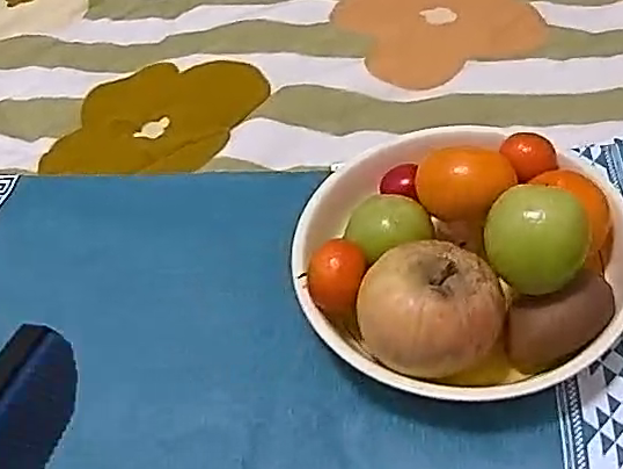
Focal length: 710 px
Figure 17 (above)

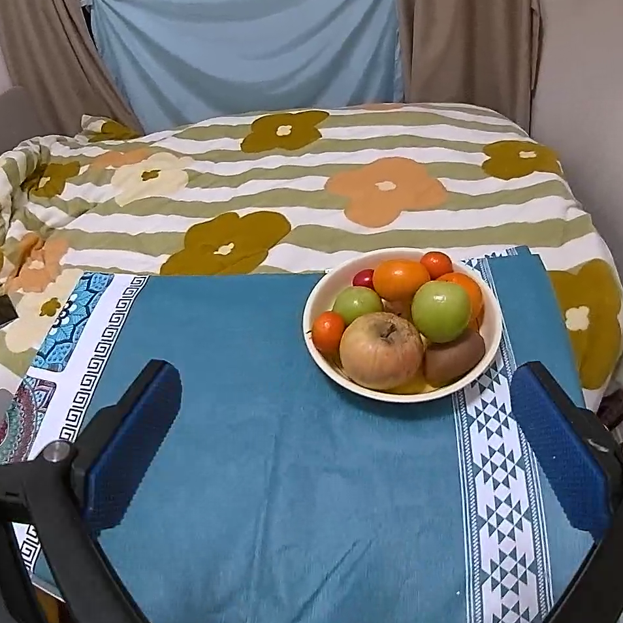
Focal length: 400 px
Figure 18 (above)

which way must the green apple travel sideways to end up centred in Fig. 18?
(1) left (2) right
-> (1)
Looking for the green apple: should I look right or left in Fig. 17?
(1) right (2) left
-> (1)
